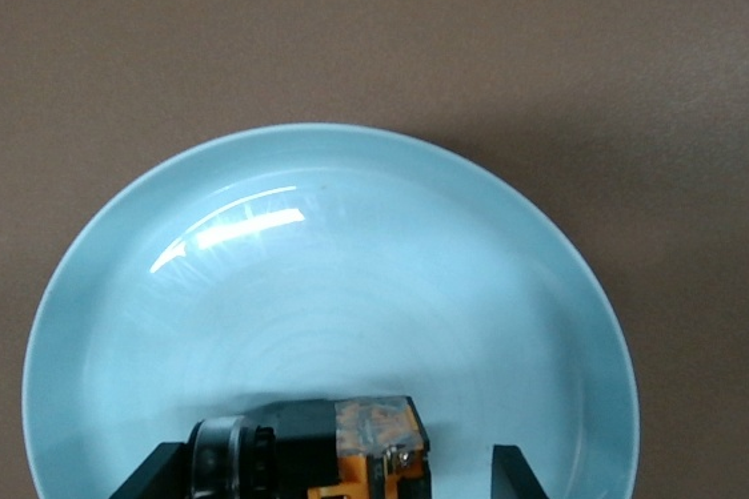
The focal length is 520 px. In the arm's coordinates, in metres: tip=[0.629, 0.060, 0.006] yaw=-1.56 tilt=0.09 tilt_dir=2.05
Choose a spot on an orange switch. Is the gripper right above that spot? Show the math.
Orange switch: pixel (328, 473)
Spot straight below the gripper: (339, 473)
Error right in the picture ≈ 0.001 m
Error up in the picture ≈ 0.013 m
Picture right, in the arm's axes = (cos(yaw), sin(yaw)) = (cos(-1.56), sin(-1.56)) = (0.011, -1.000)
Picture up, in the arm's axes = (-sin(yaw), cos(yaw)) = (1.000, 0.011)
Move = error right × picture right + error up × picture up = 0.001 × (0.011, -1.000) + 0.013 × (1.000, 0.011) = (0.013, -0.001) m
Target = tip + move = (0.629, 0.060) + (0.013, -0.001) = (0.642, 0.059) m
Distance to move = √(0.013² + (-0.001)²) = 0.013 m
Lined up (within 0.02 m)? 0.013 < 0.02, so yes
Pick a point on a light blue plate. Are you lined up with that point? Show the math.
Light blue plate: pixel (328, 260)
Spot straight below the gripper: (339, 473)
Error right in the picture ≈ -0.001 m
Error up in the picture ≈ 0.068 m
Picture right, in the arm's axes = (cos(yaw), sin(yaw)) = (cos(-1.56), sin(-1.56)) = (0.011, -1.000)
Picture up, in the arm's axes = (-sin(yaw), cos(yaw)) = (1.000, 0.011)
Move = error right × picture right + error up × picture up = -0.001 × (0.011, -1.000) + 0.068 × (1.000, 0.011) = (0.068, 0.002) m
Target = tip + move = (0.629, 0.060) + (0.068, 0.002) = (0.697, 0.062) m
Distance to move = √(0.068² + 0.002²) = 0.068 m
Lined up (within 0.02 m)? 0.068 ≥ 0.02, so no
